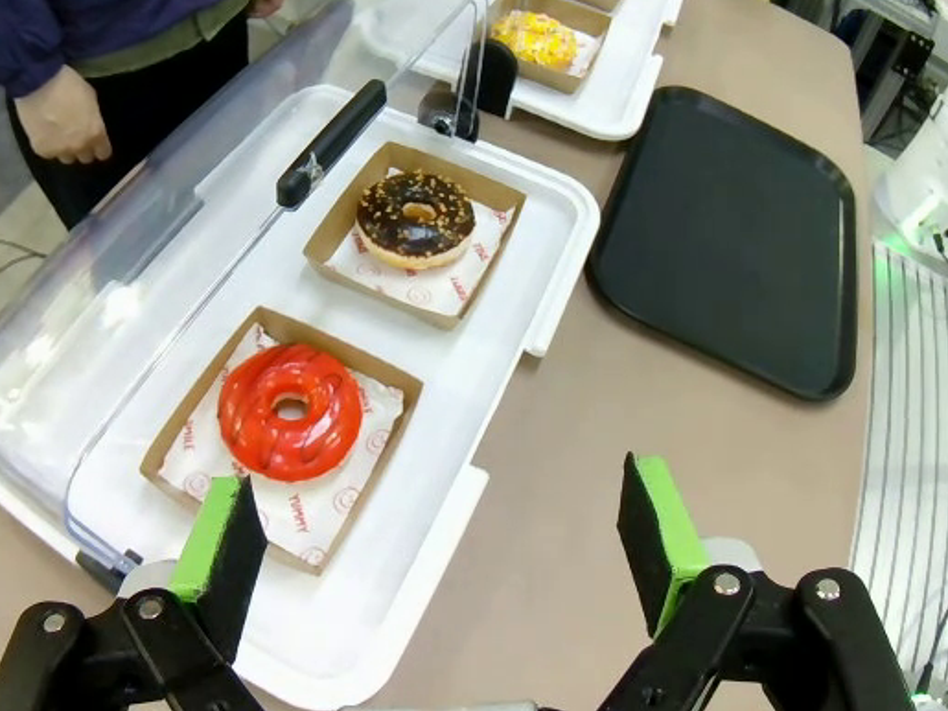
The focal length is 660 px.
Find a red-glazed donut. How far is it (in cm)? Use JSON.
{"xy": [291, 450], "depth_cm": 39.7}
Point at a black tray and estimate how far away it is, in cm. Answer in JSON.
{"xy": [726, 242], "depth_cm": 57.4}
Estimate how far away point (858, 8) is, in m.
1.441
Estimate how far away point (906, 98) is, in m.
1.983
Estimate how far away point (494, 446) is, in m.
0.448
